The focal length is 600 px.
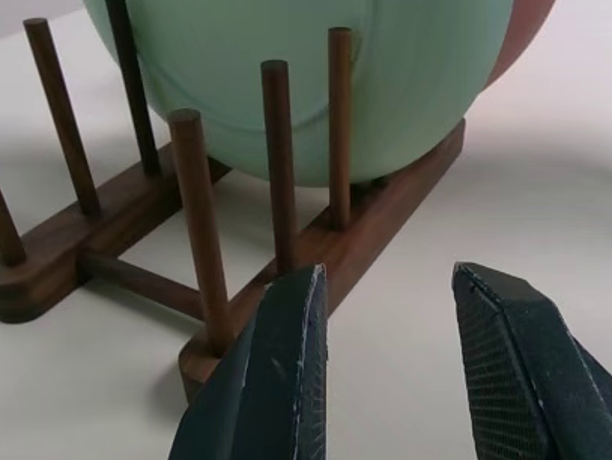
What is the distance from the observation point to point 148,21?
242mm

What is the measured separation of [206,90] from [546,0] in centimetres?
14.7

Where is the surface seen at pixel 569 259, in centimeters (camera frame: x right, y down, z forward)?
(10.9, 1.2, 24.0)

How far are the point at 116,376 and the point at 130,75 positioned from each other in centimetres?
12.5

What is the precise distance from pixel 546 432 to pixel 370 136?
0.173 metres

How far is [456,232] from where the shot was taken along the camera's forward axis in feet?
0.852

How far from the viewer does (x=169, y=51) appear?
24.5 cm

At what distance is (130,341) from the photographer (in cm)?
21.5

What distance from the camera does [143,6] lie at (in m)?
0.239

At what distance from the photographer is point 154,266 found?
0.822ft

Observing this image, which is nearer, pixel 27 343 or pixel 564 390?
pixel 564 390

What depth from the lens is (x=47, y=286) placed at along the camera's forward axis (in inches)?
9.00

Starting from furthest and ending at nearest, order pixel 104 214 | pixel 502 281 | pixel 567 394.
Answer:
pixel 104 214
pixel 502 281
pixel 567 394

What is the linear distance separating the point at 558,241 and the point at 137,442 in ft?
0.606

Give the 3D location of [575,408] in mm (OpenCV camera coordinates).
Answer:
(29, 19, 61)

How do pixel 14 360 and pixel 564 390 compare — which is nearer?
pixel 564 390

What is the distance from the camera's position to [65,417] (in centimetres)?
18.8

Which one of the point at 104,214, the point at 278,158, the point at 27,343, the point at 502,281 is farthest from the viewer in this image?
the point at 104,214

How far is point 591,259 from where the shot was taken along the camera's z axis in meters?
0.240

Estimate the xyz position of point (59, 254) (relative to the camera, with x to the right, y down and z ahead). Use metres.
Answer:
(-0.095, 0.010, 0.233)

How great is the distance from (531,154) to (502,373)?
0.869 feet

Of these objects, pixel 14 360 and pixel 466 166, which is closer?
pixel 14 360

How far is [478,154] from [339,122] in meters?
0.132
